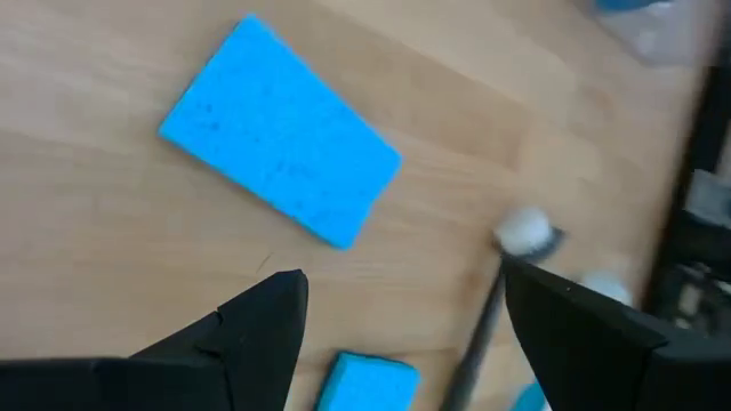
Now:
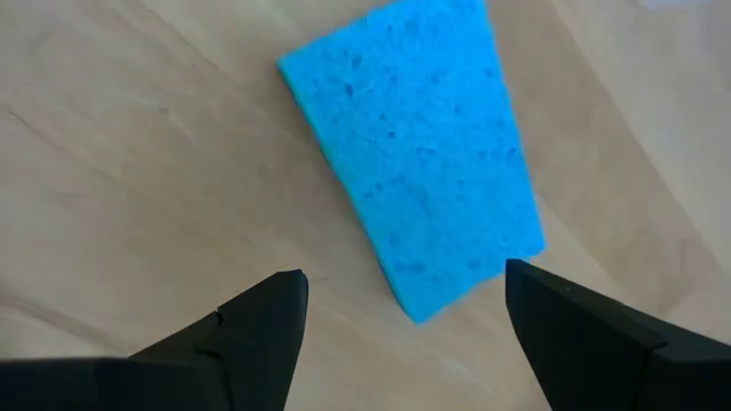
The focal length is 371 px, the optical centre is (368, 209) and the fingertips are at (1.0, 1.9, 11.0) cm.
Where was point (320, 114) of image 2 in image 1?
[202, 149]
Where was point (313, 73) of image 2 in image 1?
[186, 127]
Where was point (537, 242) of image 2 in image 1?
[395, 160]
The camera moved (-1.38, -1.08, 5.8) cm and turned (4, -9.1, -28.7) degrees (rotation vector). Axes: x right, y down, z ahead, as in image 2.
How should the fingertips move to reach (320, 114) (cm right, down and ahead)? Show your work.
In image 1: (202, 149)
Lens distortion: small
With the camera's turn undone = (202, 149) rotated by (-4, 9.1, 28.7) degrees = (307, 123)
Parallax in x = 307 - 320 = -13 px
Pixels from centre = 307 - 368 = -61 px
Depth = (focal length · move right - pixels from centre · move ahead) / parallax = (371 · (-1.38) - (-61) · 5.8) / (-13) = (-511.98 - (-353.8)) / (-13) = -158.18 / (-13) = 12.2 cm
Right of the camera = (x - centre x) · depth / focal length = (320 - 368) · 12.2 / 371 = -1.6 cm
Down from the camera = (y - centre y) · depth / focal length = (114 - 209) · 12.2 / 371 = -3.1 cm
Offset = (right, down, depth) - fingertips = (-1.6, -3.1, 12.2) - (1.0, 1.9, 11.0) = (-2.6, -5.0, 1.2) cm
Is that point where the fingertips would close? no
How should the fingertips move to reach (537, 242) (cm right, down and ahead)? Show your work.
In image 1: (395, 160)
Lens distortion: small
With the camera's turn undone = (395, 160) rotated by (-4, 9.1, 28.7) degrees = (467, 218)
Parallax in x = 467 - 537 = -70 px
Pixels from centre = 467 - 368 = 99 px
Depth = (focal length · move right - pixels from centre · move ahead) / parallax = (371 · (-1.38) - 99 · 5.8) / (-70) = (-511.98 - 574.2) / (-70) = -1086.18 / (-70) = 15.5 cm
Right of the camera = (x - centre x) · depth / focal length = (537 - 368) · 15.5 / 371 = 7.1 cm
Down from the camera = (y - centre y) · depth / focal length = (242 - 209) · 15.5 / 371 = 1.4 cm
Offset = (right, down, depth) - fingertips = (7.1, 1.4, 15.5) - (1.0, 1.9, 11.0) = (6.1, -0.5, 4.5) cm
Is that point where the fingertips would close? no
